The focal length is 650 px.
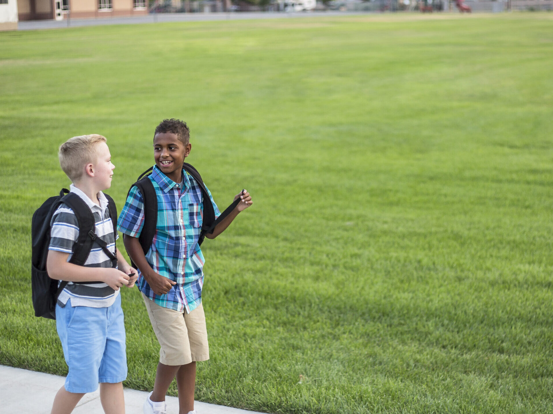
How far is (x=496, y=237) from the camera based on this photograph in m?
7.57

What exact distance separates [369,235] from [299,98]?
12237 millimetres

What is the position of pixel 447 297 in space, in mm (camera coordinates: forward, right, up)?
(5668, 1488, -790)

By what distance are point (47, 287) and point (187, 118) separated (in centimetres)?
1332

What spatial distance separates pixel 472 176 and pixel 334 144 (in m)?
3.36

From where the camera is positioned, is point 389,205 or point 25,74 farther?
point 25,74

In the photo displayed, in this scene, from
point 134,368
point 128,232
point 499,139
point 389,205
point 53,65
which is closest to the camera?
point 128,232

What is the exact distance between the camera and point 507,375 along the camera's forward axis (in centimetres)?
430

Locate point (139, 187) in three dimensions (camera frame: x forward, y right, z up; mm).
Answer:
(3135, -663, 94)

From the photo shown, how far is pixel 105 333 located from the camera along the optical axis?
297 centimetres

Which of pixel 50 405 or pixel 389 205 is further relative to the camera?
pixel 389 205

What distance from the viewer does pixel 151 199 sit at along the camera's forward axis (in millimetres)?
3133

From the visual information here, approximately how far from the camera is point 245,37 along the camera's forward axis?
33.9 m

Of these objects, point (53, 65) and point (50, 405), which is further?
point (53, 65)

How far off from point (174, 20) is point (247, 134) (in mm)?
33417

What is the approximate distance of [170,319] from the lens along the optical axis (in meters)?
3.20

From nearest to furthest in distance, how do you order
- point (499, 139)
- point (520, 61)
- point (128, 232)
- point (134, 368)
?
point (128, 232), point (134, 368), point (499, 139), point (520, 61)

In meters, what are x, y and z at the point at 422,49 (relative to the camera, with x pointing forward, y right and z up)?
(28.07, 6.29, 6.79)

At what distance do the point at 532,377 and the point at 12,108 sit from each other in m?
12.7

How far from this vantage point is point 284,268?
637 centimetres

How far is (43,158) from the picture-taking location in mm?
10942

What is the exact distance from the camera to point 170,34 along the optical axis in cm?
3377

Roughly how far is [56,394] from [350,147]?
34.6ft
